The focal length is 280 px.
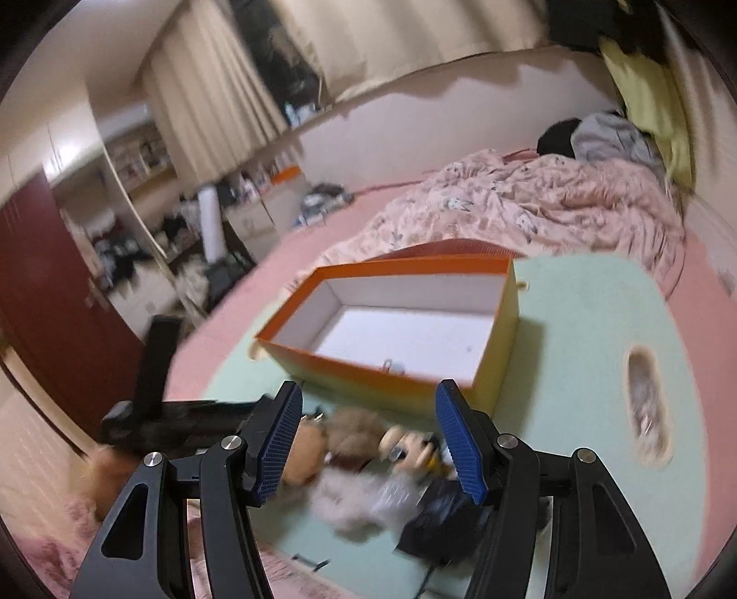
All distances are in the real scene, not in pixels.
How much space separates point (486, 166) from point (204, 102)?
192.3 cm

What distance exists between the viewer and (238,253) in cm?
178.1

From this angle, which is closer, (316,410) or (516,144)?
(316,410)

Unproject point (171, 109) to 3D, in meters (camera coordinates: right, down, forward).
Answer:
(-1.595, -1.642, 1.405)

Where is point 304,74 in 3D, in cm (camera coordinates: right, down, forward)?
(-39.0, -143.7, 122.8)

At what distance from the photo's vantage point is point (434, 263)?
26.7 cm

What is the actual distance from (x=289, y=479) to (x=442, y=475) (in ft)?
0.363

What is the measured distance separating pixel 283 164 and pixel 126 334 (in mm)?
1490

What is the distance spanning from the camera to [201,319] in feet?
5.786

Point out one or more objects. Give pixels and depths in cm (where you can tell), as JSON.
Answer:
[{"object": "black stand", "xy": [156, 369], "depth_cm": 16.2}, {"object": "rumpled blanket", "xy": [529, 203]}]

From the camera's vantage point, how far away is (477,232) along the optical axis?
0.605 meters

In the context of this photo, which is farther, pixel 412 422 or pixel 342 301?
pixel 342 301

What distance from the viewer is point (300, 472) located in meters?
0.179

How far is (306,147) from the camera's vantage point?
4.971 ft

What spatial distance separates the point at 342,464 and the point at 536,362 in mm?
173

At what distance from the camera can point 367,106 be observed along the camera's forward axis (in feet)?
3.957

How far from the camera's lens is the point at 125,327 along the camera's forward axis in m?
1.232

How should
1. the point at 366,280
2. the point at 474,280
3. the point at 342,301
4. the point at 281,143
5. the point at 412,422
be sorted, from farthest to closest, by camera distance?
the point at 281,143 > the point at 342,301 > the point at 366,280 > the point at 474,280 > the point at 412,422
